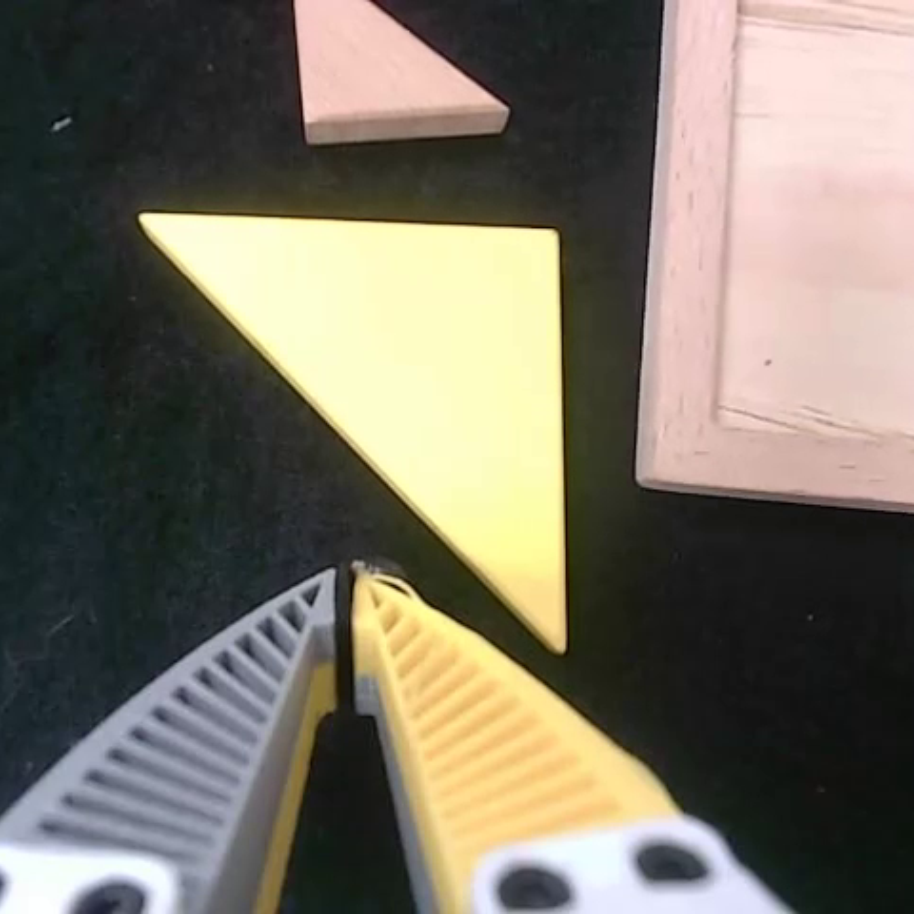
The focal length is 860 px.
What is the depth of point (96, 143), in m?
0.146
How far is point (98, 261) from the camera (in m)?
0.143
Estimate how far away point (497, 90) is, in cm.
14.8
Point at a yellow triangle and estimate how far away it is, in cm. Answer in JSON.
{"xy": [429, 362], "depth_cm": 14.2}
